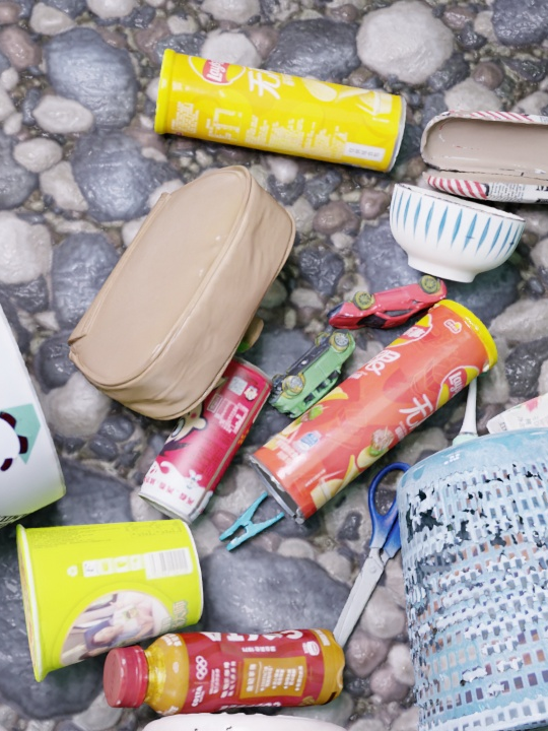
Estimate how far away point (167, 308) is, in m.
0.689
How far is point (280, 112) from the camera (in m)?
0.783
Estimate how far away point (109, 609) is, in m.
0.634
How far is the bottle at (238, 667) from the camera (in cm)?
68.4
